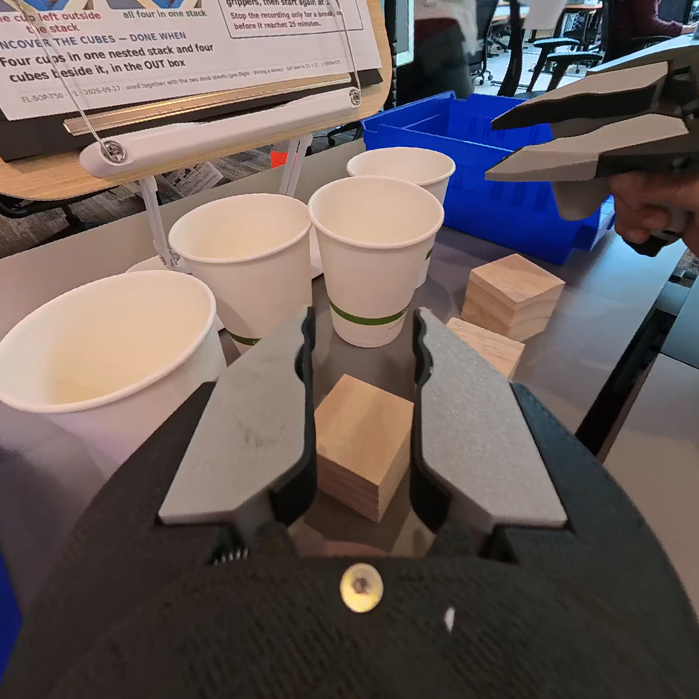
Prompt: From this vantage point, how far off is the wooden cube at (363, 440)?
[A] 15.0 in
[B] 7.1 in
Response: B

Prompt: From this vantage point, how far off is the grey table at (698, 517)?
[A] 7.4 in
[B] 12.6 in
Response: A

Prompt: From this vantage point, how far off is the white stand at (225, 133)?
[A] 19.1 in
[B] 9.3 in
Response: B

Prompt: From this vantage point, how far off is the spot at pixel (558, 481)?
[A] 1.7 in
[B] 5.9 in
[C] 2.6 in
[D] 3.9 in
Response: C

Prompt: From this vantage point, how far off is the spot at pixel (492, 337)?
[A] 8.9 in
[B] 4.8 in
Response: A

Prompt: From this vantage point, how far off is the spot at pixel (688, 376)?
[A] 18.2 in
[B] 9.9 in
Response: B

